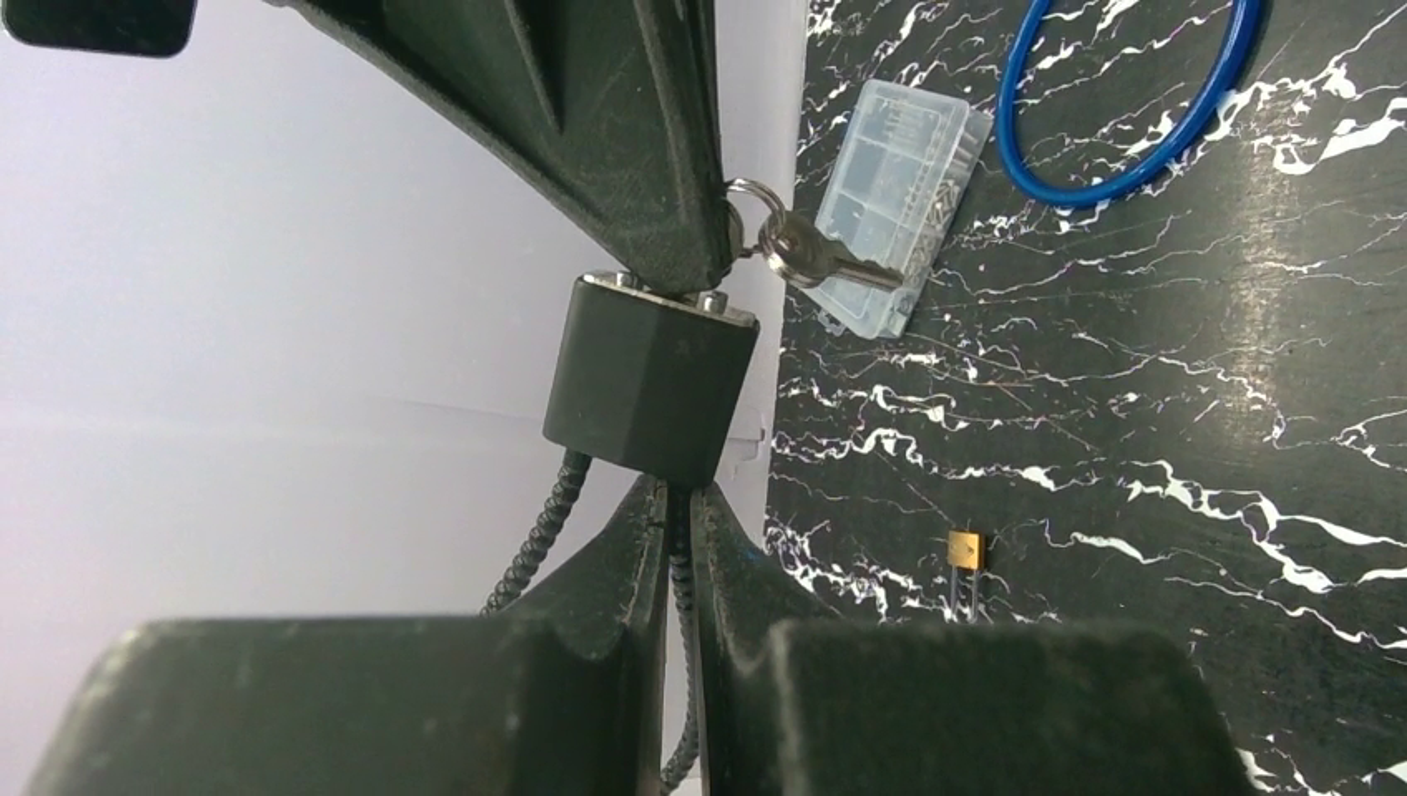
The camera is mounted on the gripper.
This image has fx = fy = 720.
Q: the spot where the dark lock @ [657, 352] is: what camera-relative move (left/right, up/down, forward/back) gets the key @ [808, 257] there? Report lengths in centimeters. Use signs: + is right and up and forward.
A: -2.6, -1.7, -0.3
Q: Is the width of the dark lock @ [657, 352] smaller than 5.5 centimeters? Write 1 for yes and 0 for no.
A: 1
